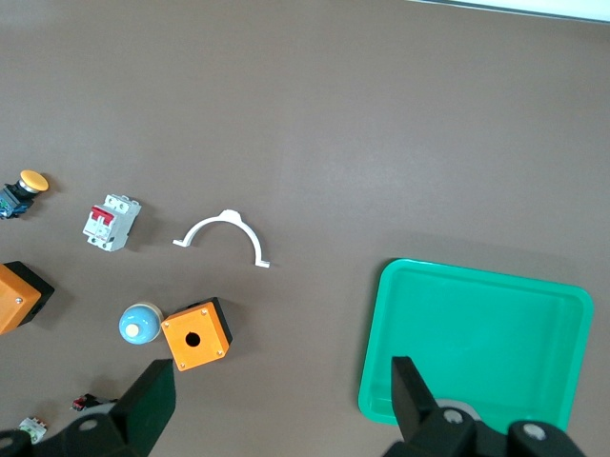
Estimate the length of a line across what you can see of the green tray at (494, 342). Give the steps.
Real size ≈ 33.1 cm
Edge pixels: (370, 336), (579, 370)
Size in pixels = √((579 - 370)² + (370 - 336)²) = 212 px
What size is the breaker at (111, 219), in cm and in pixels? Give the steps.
Real size ≈ 8.2 cm
Edge pixels: (99, 248), (121, 196)
Size in pixels = √((121 - 99)² + (248 - 196)²) = 56 px
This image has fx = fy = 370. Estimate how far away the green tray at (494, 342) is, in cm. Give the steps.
Depth = focal length · real size / size in pixels = 370 · 33.1 / 212 = 57.8 cm
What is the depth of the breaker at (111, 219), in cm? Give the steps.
Depth = focal length · real size / size in pixels = 370 · 8.2 / 56 = 54.2 cm
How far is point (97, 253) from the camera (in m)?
0.586
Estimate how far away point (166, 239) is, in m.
0.584
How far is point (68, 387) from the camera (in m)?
0.603
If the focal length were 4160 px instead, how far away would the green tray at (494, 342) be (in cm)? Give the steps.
Depth = focal length · real size / size in pixels = 4160 · 33.1 / 212 = 649.5 cm
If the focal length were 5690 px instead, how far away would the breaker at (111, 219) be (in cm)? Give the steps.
Depth = focal length · real size / size in pixels = 5690 · 8.2 / 56 = 833.2 cm
